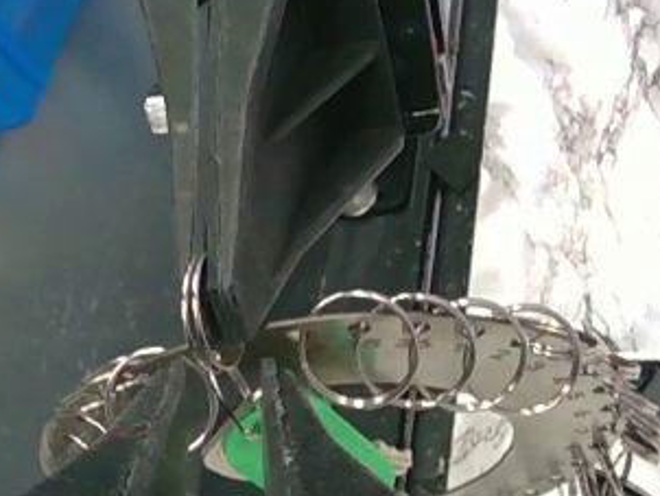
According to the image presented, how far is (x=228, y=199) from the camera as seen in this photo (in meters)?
0.15

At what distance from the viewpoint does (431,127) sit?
208 mm

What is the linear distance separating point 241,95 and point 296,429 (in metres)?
0.07

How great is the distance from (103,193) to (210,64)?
0.56 metres

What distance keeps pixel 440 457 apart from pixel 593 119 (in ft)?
0.72

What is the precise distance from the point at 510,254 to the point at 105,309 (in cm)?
30.2

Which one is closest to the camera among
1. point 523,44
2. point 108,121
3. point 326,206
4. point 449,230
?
point 326,206

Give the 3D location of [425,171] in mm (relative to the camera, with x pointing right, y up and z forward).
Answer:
(60, 49, 559)

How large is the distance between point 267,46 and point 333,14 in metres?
0.04

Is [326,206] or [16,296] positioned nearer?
[326,206]

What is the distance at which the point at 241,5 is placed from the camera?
16.0cm

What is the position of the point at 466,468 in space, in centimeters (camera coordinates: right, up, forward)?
(6.9, -11.3, 44.3)

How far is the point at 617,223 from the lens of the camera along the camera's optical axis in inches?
18.77

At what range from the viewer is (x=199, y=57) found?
0.526ft

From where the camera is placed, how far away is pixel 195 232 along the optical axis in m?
0.15

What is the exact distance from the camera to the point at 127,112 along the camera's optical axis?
744 millimetres

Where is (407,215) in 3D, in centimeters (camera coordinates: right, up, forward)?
(4.8, 2.0, 54.6)

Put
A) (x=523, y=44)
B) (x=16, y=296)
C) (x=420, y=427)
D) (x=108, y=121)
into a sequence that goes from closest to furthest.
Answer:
(x=420, y=427)
(x=523, y=44)
(x=16, y=296)
(x=108, y=121)

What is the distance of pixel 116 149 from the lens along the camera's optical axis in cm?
72.3

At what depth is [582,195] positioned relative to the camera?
1.627ft

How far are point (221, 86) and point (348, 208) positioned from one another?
0.41 m

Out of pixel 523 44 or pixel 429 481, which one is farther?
pixel 523 44

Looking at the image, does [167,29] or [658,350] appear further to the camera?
[658,350]
